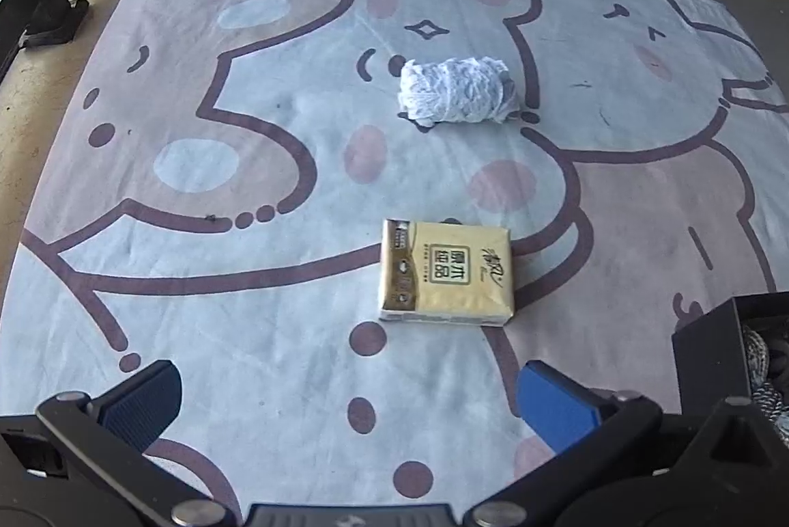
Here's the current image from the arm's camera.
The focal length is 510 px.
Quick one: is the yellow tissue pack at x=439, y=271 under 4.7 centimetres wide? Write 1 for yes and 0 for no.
0
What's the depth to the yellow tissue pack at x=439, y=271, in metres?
0.275 metres
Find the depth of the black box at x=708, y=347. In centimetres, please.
23.7 centimetres
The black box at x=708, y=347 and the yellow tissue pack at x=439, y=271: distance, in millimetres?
170 millimetres
